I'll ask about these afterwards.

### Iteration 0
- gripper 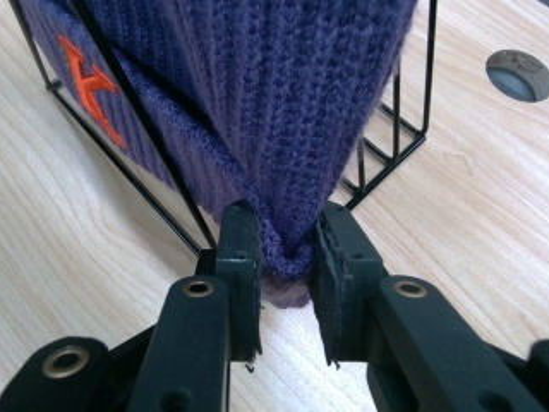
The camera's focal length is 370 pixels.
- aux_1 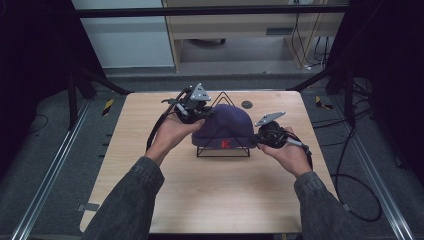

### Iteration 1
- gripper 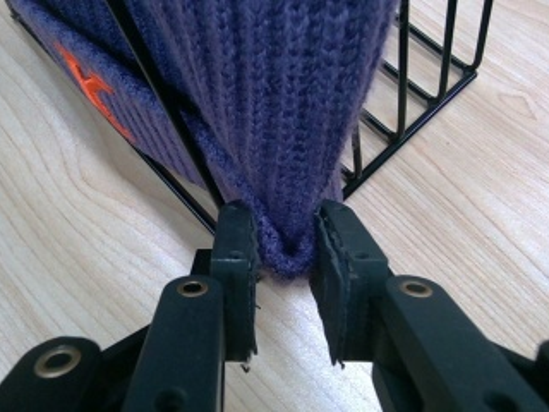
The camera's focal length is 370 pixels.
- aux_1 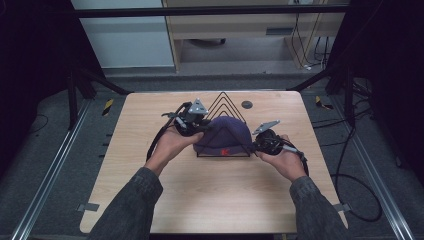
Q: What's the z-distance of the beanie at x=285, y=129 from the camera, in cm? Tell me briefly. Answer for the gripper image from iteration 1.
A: Maybe 6.8 cm.
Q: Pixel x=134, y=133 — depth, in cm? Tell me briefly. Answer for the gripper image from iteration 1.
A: That's 13.2 cm.
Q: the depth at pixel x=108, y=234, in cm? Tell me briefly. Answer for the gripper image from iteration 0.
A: It's roughly 19.8 cm from the lens.
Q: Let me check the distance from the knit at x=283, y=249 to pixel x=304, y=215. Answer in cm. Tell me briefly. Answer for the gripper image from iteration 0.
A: The distance is about 1.0 cm.
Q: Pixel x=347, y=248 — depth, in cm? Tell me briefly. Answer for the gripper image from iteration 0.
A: Its depth is about 7.6 cm.
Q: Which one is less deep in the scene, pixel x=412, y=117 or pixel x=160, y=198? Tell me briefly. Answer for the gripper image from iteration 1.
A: It looks like pixel x=160, y=198 is nearer.
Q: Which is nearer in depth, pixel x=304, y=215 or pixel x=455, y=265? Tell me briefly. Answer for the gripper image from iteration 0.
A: Going with pixel x=304, y=215.
